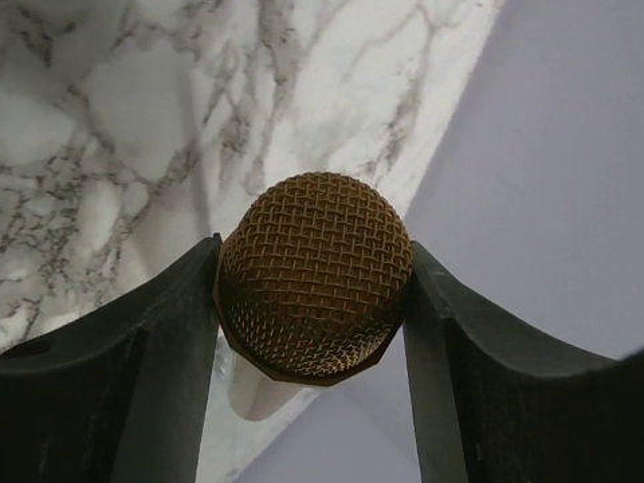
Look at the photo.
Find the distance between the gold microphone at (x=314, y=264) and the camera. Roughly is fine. Roughly 5 inches.
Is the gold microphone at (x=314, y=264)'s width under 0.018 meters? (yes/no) no
